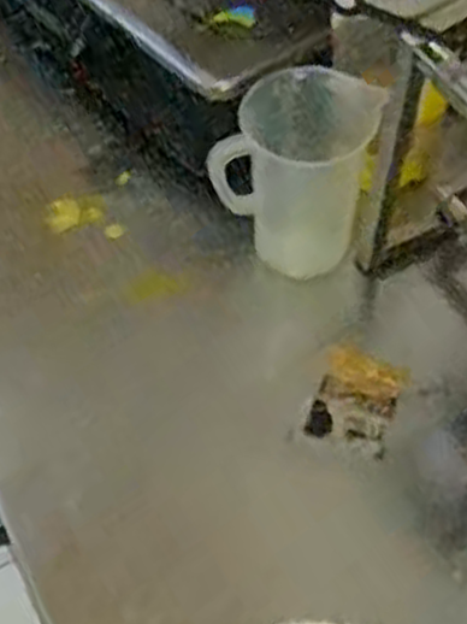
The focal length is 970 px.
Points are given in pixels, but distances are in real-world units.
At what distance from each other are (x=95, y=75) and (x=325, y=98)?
0.224 metres

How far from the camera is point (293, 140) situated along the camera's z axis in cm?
70.4

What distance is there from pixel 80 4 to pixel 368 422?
1.267ft

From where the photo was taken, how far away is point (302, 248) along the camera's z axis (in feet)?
2.447

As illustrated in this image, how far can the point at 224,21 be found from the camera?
2.486ft

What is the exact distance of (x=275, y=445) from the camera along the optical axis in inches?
37.52

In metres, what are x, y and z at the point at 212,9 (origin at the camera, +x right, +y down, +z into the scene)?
(-0.017, -0.238, 0.754)

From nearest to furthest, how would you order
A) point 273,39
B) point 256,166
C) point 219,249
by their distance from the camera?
point 256,166
point 273,39
point 219,249

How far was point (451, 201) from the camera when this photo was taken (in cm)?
73.8

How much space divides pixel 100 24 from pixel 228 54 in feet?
0.338

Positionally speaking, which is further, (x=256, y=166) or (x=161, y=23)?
(x=161, y=23)

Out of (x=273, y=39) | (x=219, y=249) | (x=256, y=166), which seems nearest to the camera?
(x=256, y=166)

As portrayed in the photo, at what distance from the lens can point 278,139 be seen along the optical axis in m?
0.700

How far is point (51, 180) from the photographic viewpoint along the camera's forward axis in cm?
89.8

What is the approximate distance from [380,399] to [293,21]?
0.305m

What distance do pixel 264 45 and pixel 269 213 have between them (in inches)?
5.84

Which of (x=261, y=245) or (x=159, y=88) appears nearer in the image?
(x=261, y=245)

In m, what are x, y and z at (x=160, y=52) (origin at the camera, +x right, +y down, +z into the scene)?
(-0.059, -0.212, 0.788)

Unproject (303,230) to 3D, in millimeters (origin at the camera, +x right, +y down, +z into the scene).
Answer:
(54, -62, 735)

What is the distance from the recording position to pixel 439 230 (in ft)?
2.476

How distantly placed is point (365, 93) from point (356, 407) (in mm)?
217

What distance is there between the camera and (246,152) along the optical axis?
65.7 centimetres
